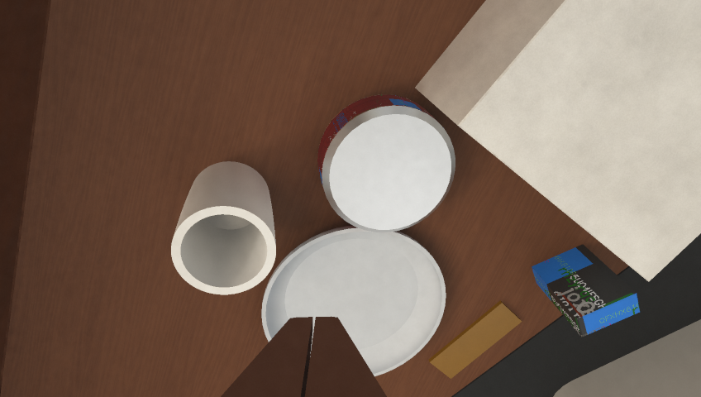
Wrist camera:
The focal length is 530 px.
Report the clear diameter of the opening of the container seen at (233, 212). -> 4.6 centimeters
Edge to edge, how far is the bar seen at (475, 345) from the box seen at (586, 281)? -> 3.0 centimeters
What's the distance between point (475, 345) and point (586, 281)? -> 10.8 centimeters
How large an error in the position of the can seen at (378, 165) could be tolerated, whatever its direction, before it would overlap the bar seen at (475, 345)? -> 12.4 centimeters
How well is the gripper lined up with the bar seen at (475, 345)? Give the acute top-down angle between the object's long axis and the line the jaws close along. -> 43 degrees
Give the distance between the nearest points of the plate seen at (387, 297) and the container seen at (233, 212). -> 2.6 centimeters
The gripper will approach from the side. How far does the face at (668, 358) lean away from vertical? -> 0 degrees
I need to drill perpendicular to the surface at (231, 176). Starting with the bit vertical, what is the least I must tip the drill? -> 88 degrees
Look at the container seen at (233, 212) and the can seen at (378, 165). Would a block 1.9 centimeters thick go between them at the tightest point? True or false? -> true
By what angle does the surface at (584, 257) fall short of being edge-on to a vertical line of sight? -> 0 degrees
